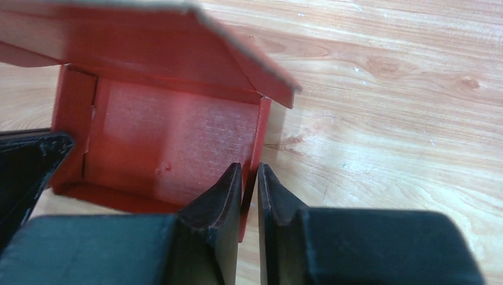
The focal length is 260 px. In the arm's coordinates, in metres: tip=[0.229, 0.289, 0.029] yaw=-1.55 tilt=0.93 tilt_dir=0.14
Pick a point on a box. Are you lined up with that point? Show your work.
Box: at (171, 137)
Going straight down, the gripper lands at: (243, 170)
Error right in the picture: about -0.048 m
Error up in the picture: about 0.022 m
Picture right, in the arm's axes = (cos(yaw), sin(yaw)) = (cos(-1.55), sin(-1.55)) = (0.021, -1.000)
Picture up, in the arm's axes = (-sin(yaw), cos(yaw)) = (1.000, 0.021)
Move = error right * picture right + error up * picture up = -0.048 * (0.021, -1.000) + 0.022 * (1.000, 0.021) = (0.021, 0.048) m
Target = tip + move = (0.229, 0.289) + (0.021, 0.048) = (0.250, 0.337) m
Distance to move = sqrt(0.021^2 + 0.048^2) = 0.052 m
Lined up (within 0.02 m)? 0.052 >= 0.02, so no
